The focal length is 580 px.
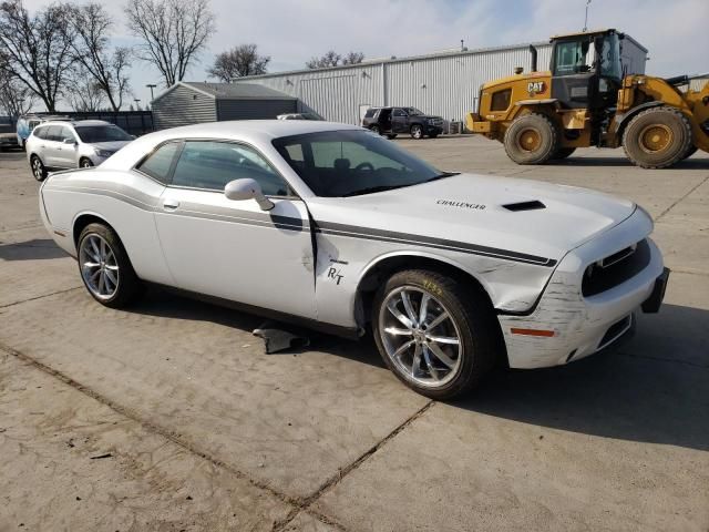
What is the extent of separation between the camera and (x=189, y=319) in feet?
14.9

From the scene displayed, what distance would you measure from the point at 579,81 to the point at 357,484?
42.4 ft

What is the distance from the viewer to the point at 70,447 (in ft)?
9.44

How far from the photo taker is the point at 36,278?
5883 millimetres

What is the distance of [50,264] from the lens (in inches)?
254

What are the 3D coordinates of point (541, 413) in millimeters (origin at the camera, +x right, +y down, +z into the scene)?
(967, 766, 3021)

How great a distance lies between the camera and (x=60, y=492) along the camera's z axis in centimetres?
254

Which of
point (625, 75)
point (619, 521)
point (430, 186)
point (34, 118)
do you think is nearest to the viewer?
point (619, 521)

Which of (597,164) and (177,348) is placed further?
(597,164)

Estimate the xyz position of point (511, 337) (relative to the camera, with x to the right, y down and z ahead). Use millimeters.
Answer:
(759, 346, 2822)

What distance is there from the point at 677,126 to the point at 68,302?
38.6 feet

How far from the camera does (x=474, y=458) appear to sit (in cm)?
267

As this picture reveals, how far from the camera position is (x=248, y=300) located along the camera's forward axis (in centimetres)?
383

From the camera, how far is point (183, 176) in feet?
13.5

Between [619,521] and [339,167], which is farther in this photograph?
[339,167]

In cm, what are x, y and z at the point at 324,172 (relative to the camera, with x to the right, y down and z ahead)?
(-19, -60, 373)

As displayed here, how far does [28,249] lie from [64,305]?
9.38ft

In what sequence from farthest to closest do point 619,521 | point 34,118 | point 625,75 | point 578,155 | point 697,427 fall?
point 34,118
point 578,155
point 625,75
point 697,427
point 619,521

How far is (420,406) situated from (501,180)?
1.76 m

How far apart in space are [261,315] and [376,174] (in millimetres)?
1208

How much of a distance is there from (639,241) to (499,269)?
0.94m

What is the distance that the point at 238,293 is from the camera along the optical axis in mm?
3854

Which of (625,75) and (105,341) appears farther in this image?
(625,75)
